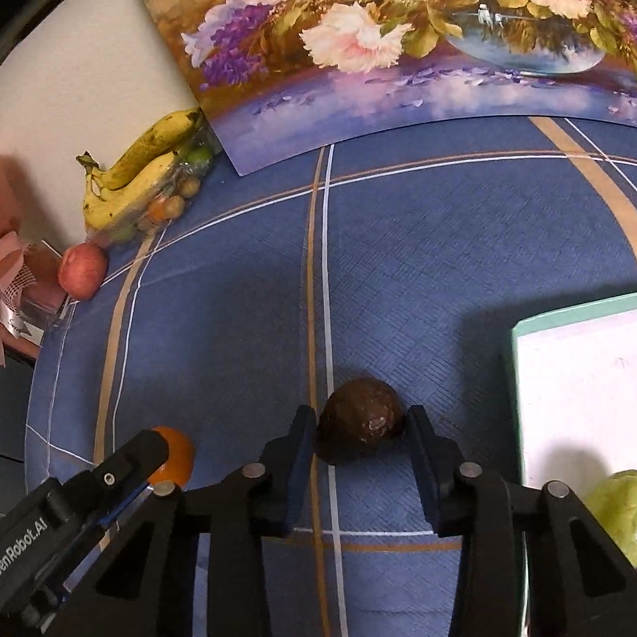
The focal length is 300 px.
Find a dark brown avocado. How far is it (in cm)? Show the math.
Location: (360, 425)
Endpoints: (332, 393), (377, 450)
Size in pixels = sqrt((377 - 332)^2 + (450 - 393)^2) = 73 px
True size ≈ 2.9 cm
Depth = focal length * true size / size in pixels = 300 * 2.9 / 73 = 11.9 cm
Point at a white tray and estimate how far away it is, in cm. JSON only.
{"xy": [604, 373], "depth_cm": 10.8}
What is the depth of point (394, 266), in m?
0.16
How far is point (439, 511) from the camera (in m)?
0.07
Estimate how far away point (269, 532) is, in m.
0.07
